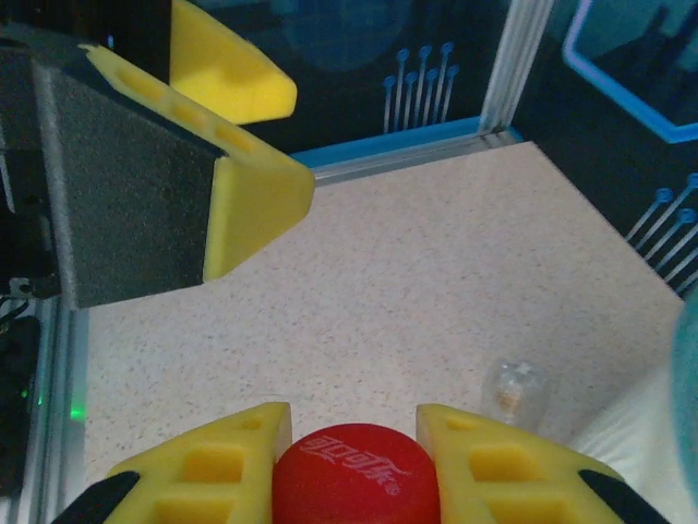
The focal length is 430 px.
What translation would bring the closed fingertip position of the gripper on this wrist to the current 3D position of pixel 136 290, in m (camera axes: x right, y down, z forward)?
(-0.055, -0.028, 0.014)

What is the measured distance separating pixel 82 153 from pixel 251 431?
64 mm

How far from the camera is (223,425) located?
3.07 inches

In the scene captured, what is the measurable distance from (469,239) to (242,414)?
541 mm

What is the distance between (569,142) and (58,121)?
0.706 meters

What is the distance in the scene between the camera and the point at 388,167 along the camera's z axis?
2.302 ft

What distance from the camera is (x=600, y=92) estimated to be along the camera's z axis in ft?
1.878

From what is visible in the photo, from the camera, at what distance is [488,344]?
19.34 inches

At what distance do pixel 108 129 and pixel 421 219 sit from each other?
0.548 meters

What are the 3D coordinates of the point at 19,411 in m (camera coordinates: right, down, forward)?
(-0.335, 0.146, 0.426)

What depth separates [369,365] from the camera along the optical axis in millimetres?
475

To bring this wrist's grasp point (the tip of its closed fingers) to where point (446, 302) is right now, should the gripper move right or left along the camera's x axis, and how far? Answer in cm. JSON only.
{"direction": "right", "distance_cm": 11.7}

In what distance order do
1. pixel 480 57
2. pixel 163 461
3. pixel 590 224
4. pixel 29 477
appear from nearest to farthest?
1. pixel 163 461
2. pixel 29 477
3. pixel 590 224
4. pixel 480 57

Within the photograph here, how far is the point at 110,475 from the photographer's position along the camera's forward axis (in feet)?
0.204

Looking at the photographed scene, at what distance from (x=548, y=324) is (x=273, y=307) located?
33.0 cm

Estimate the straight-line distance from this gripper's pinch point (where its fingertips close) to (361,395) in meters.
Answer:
0.375

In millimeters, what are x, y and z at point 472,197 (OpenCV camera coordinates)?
(182, -104, 638)

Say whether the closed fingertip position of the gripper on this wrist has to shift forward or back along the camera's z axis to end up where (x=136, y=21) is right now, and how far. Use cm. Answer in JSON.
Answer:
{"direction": "forward", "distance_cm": 7.7}

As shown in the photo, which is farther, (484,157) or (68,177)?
(484,157)

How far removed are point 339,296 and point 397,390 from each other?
13.6 cm

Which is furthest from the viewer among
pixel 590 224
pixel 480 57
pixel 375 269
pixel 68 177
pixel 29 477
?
pixel 480 57

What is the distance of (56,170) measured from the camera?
0.281ft

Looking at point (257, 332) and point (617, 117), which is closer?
point (257, 332)

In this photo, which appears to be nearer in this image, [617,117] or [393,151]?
[617,117]

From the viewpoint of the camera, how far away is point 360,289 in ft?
1.757

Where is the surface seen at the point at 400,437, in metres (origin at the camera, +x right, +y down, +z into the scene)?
(0.009, 0.031, 0.077)

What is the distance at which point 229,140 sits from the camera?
4.15 inches
